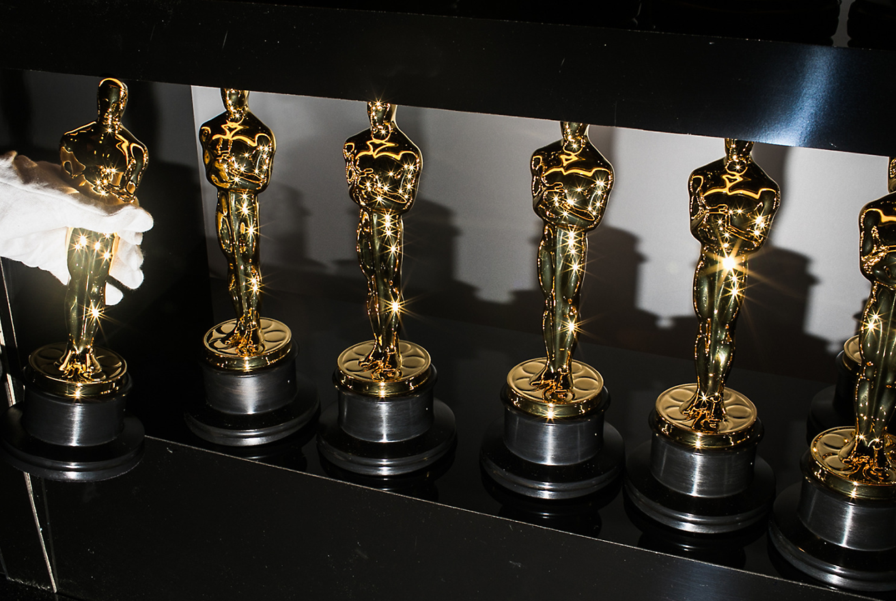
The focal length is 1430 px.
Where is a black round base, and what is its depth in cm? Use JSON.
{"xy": [698, 506], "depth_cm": 122.1}
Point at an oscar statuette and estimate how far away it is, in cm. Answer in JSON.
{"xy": [709, 410], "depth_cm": 121.9}
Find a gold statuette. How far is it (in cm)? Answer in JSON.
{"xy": [91, 250], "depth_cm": 127.4}
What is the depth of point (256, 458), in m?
1.322
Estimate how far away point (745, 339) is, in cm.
153.2
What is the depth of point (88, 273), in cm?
128.8
